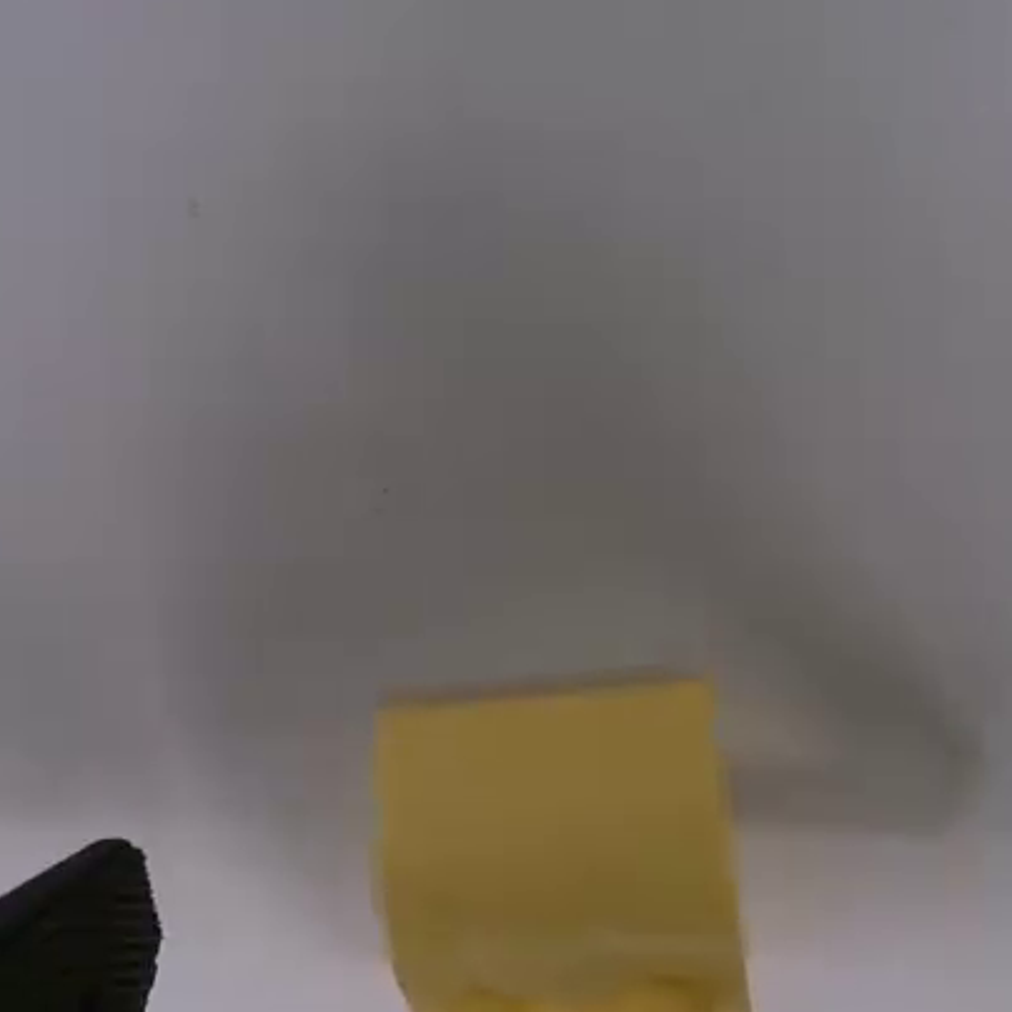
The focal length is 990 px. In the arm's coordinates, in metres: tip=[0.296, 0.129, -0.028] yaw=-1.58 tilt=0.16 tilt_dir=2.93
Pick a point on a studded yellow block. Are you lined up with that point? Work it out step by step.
Studded yellow block: pixel (564, 845)
Going straight down, the gripper lands at: (593, 890)
Error right in the picture ≈ -0.002 m
Error up in the picture ≈ 0.011 m
Picture right, in the arm's axes = (cos(yaw), sin(yaw)) = (cos(-1.58), sin(-1.58)) = (-0.009, -1.000)
Picture up, in the arm's axes = (-sin(yaw), cos(yaw)) = (1.000, -0.009)
Move = error right · picture right + error up · picture up = -0.002 · (-0.009, -1.000) + 0.011 · (1.000, -0.009) = (0.011, 0.002) m
Target = tip + move = (0.296, 0.129) + (0.011, 0.002) = (0.307, 0.131) m
Distance to move = √(0.011² + 0.002²) = 0.011 m
Lined up (within 0.02 m)? 0.011 < 0.02, so yes
